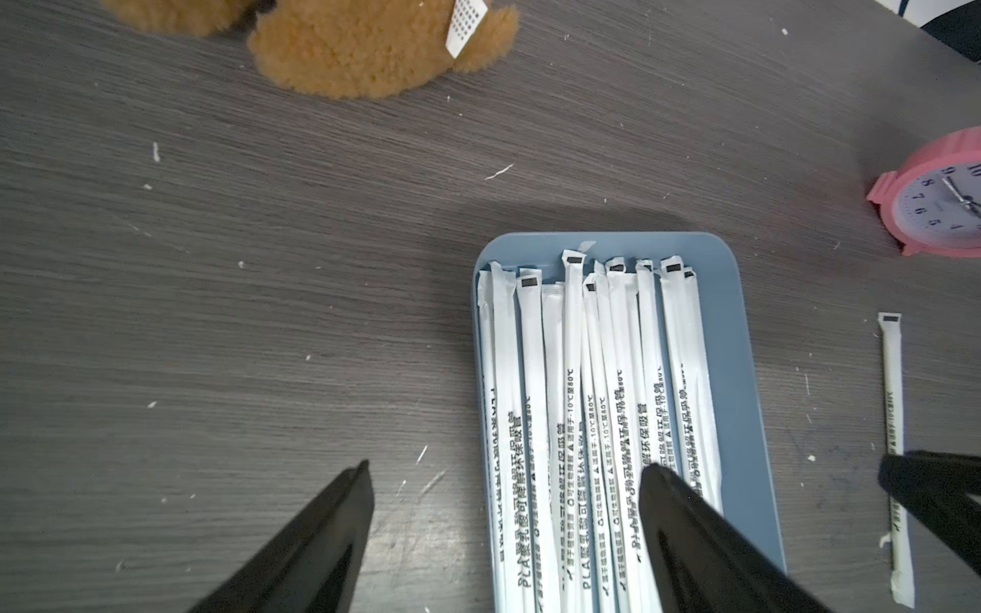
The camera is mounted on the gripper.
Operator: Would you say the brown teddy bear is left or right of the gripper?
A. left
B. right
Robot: A. left
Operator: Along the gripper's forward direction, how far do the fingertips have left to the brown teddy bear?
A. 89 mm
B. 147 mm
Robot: B. 147 mm
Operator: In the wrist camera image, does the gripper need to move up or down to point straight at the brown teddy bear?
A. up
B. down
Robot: A. up
